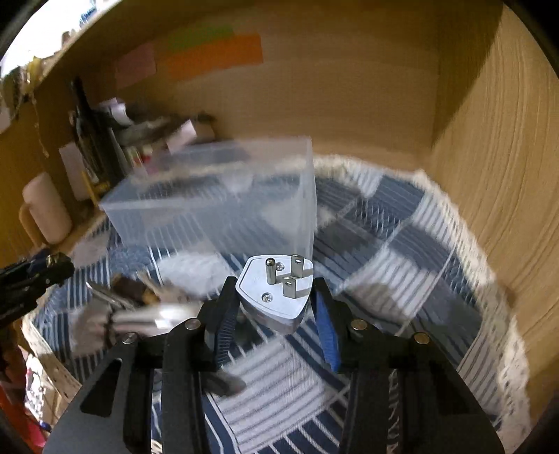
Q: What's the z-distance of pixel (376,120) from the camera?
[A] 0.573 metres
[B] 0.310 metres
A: [B] 0.310 metres
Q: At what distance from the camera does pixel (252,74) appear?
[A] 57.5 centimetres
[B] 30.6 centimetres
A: [B] 30.6 centimetres
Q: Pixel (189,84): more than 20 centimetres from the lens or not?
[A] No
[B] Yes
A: [B] Yes
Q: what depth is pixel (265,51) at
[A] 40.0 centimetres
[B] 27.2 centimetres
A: [B] 27.2 centimetres
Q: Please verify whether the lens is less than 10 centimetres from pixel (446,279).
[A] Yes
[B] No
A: [B] No
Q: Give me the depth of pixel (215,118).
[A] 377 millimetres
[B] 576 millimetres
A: [A] 377 millimetres
